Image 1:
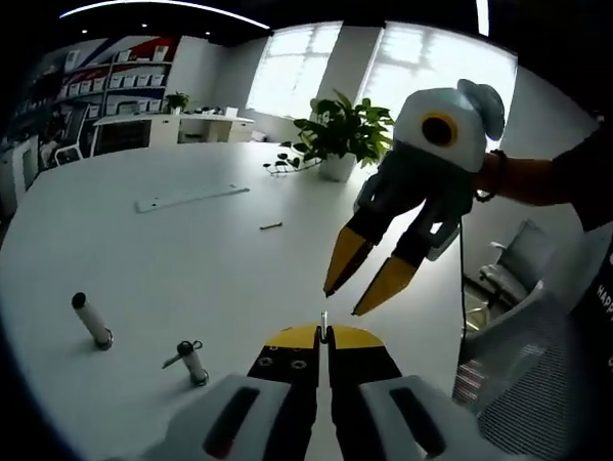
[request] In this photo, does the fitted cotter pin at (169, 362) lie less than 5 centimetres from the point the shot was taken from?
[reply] nope
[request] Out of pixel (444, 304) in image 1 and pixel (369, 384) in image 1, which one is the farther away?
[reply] pixel (444, 304) in image 1
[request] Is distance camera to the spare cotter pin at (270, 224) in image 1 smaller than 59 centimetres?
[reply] yep
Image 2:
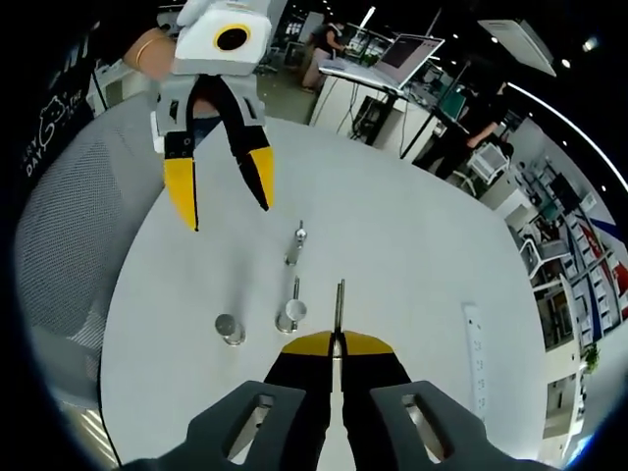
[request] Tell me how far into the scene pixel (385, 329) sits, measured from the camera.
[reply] 25.9 centimetres
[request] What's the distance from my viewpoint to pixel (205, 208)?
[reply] 26.7 centimetres
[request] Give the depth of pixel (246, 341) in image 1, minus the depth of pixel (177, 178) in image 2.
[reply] 10.3 centimetres
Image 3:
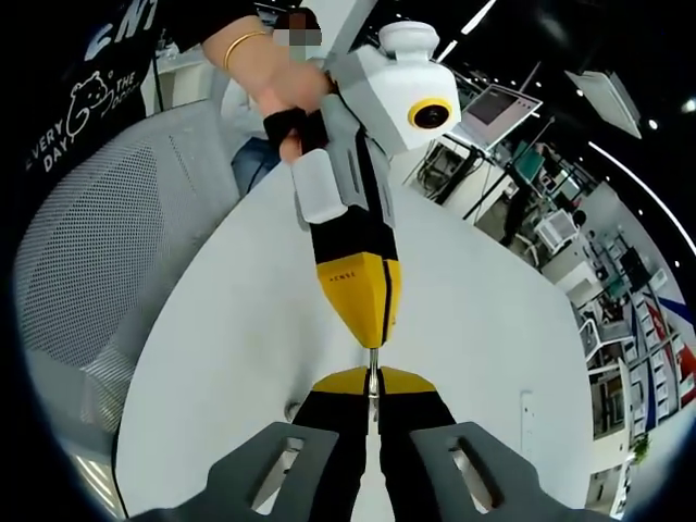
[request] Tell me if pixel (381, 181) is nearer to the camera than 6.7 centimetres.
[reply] nope
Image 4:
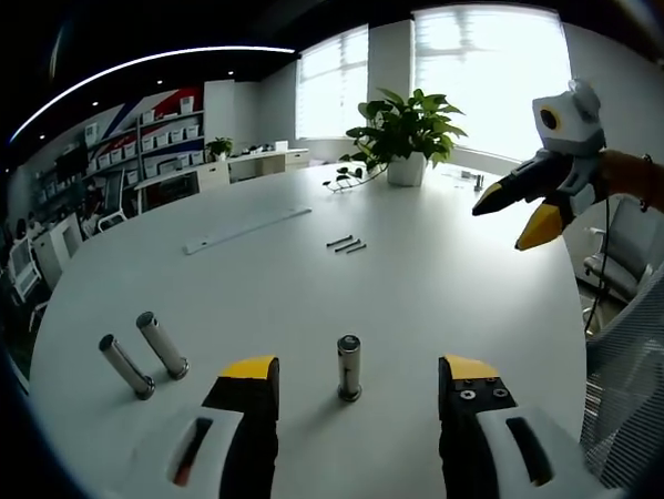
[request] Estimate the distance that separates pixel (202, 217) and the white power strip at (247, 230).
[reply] 20.5 centimetres
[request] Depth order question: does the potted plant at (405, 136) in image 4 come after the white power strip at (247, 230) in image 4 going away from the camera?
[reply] yep
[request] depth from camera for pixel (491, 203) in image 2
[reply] 249.1 centimetres
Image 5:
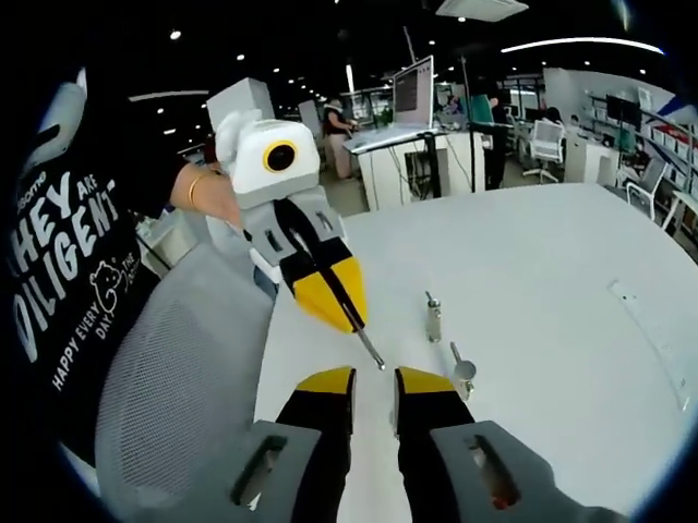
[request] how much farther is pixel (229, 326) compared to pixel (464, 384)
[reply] 14.6 centimetres
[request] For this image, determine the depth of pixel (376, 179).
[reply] 190.7 centimetres
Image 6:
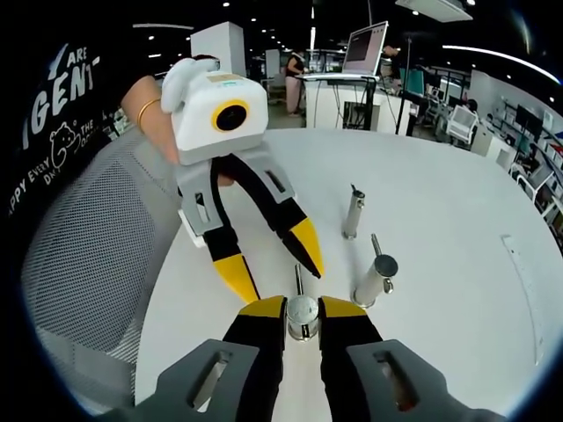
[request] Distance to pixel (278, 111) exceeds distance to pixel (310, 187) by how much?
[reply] 340.4 centimetres
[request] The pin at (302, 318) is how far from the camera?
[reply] 9.6 centimetres
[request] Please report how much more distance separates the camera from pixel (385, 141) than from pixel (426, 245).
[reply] 25.1 centimetres
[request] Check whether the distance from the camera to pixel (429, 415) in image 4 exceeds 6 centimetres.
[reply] yep
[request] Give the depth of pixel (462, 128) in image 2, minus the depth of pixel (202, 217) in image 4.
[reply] 74.8 centimetres
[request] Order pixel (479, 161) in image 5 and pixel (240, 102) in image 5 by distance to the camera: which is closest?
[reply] pixel (479, 161) in image 5
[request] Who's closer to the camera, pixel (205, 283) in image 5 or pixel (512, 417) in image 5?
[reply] pixel (512, 417) in image 5
